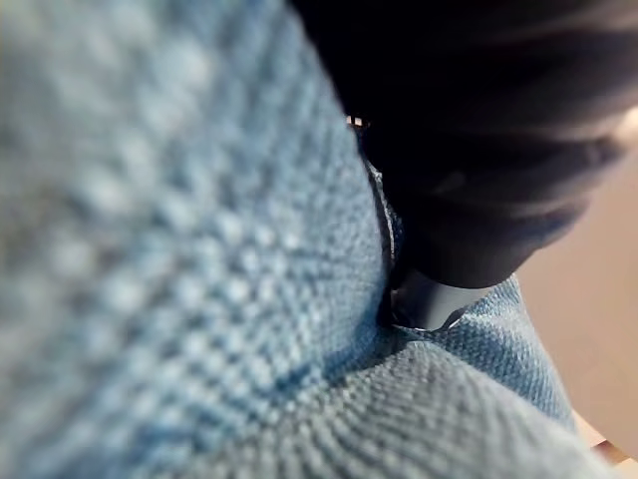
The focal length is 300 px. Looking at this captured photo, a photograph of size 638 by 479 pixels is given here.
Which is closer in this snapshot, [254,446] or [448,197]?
[254,446]

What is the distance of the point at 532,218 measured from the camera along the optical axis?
0.212 feet

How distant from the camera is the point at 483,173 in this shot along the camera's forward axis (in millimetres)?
62

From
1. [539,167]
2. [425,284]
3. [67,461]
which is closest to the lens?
[67,461]

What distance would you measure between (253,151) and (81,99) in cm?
4.8

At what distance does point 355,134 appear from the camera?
0.062 m

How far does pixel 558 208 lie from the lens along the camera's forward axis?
0.205 ft

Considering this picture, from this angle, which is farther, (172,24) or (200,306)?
(172,24)

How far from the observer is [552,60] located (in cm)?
6.4

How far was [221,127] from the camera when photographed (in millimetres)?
85

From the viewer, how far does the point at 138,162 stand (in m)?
0.071

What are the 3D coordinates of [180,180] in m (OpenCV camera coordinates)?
(-0.018, -0.009, 0.038)

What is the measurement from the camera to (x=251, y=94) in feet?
0.146

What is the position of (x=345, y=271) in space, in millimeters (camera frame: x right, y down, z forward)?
(4, 5, 64)

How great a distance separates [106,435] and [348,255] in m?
0.047

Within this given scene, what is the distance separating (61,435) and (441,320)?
0.262ft

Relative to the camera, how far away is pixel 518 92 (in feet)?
0.228

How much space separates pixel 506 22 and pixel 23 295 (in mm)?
68

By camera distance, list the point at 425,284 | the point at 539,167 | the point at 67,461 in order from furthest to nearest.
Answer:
the point at 425,284
the point at 539,167
the point at 67,461

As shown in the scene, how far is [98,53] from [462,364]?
10.4 centimetres

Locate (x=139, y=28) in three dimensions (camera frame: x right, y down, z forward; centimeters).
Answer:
(-4.3, -5.0, 6.9)

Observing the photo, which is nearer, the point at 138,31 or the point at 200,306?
the point at 200,306
